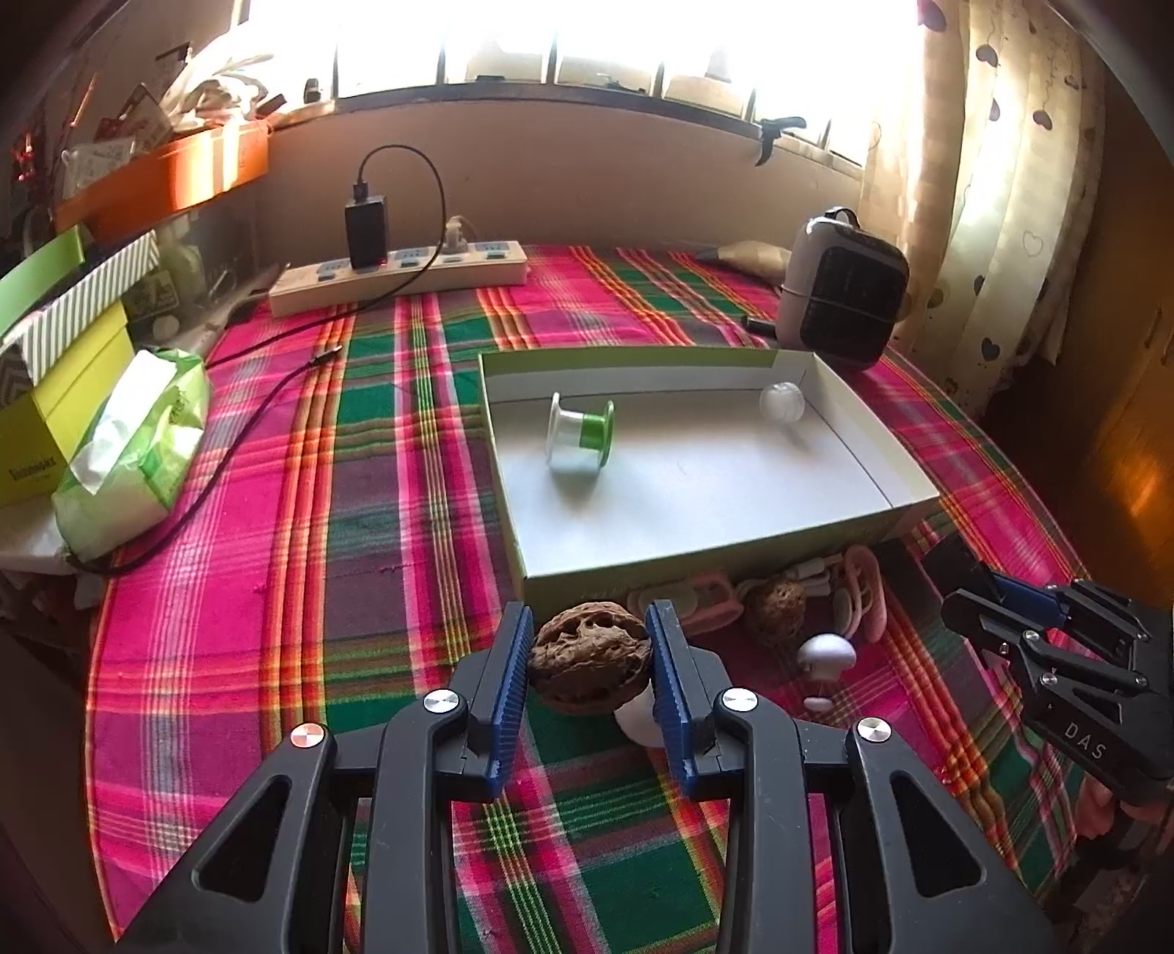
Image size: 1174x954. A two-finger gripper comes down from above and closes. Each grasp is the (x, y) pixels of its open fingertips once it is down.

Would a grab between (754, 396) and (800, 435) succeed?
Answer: Yes

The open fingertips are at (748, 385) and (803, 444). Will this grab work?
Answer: No

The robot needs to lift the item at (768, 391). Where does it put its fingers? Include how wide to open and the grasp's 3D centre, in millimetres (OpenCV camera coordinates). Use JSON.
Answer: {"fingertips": [[739, 402], [811, 429]], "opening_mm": 54, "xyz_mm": [126, -56, 280]}

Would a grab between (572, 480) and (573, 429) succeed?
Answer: Yes

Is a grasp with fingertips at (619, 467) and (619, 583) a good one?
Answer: No

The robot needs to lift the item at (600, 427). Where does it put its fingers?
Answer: [[529, 461], [620, 445]]

